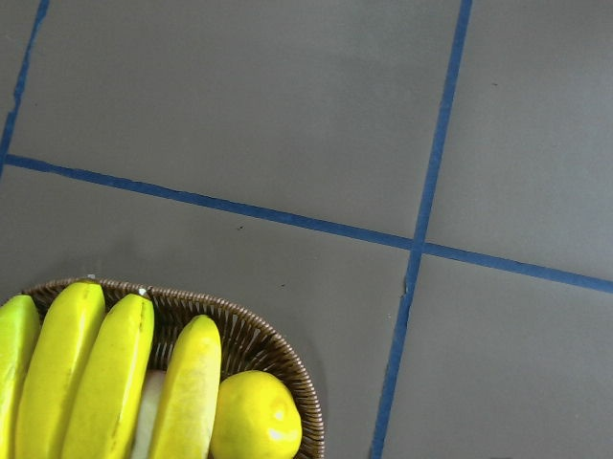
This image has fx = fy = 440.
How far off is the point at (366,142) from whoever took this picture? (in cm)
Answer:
40.5
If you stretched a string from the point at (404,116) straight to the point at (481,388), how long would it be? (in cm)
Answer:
25.0
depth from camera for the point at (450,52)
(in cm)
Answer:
40.8
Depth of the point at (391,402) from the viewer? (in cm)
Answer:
38.5
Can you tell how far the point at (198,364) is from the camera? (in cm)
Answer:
32.5
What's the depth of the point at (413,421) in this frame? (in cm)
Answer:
38.3
